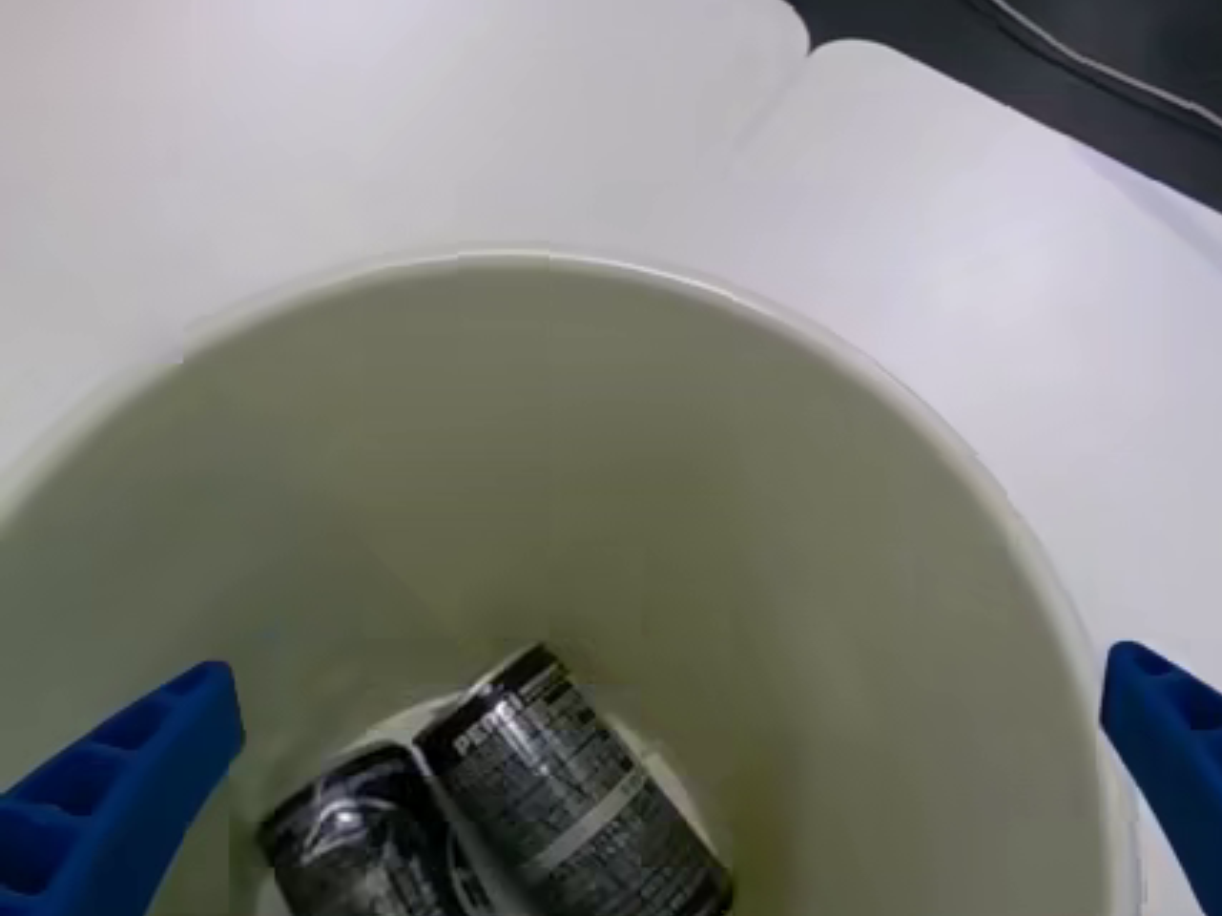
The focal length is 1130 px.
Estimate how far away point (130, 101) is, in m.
0.53
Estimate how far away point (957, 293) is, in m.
0.55
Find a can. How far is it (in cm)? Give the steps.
Position in the image: (593, 843)
Endpoints: (514, 880), (647, 772)
Span in the image = √((647 - 514)² + (880 - 772)²) = 171 px
Actual span ≈ 4.7 cm
Distance = focal length · actual span / span in the image = 1130 · 4.7 / 171 = 31.1 cm
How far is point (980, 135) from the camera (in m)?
0.62
